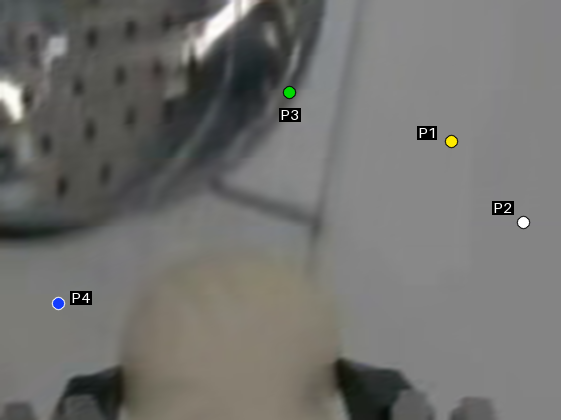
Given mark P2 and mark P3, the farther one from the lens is mark P2.
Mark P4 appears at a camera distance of 47.2 centimetres.
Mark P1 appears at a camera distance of 56.2 centimetres.
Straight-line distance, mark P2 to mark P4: 31.8 centimetres.
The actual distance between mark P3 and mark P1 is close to 24.4 centimetres.
